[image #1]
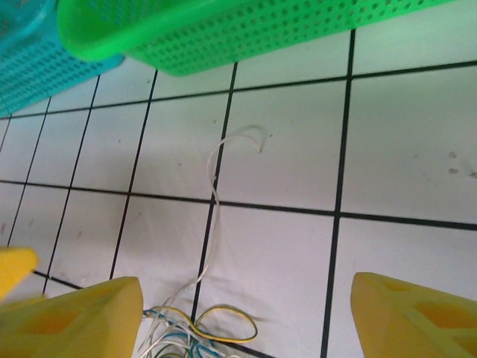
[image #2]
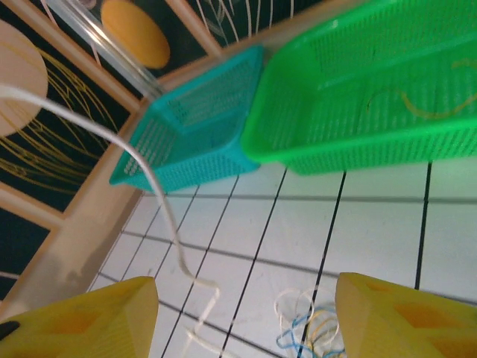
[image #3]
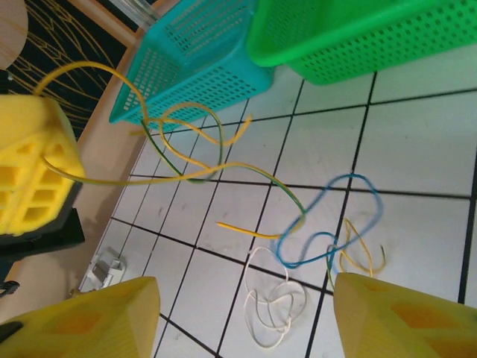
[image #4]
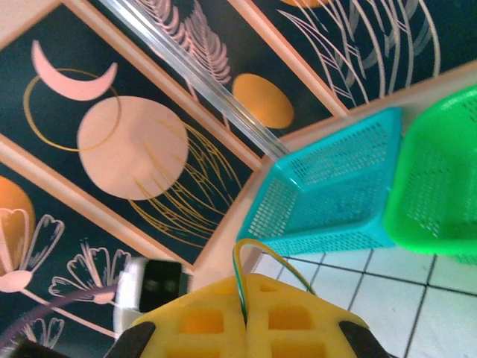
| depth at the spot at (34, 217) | 60 cm |
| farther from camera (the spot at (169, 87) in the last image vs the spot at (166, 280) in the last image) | the spot at (169, 87) in the last image |
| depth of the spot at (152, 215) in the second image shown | 64 cm |
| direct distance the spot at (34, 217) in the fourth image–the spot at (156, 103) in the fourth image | 37 cm |
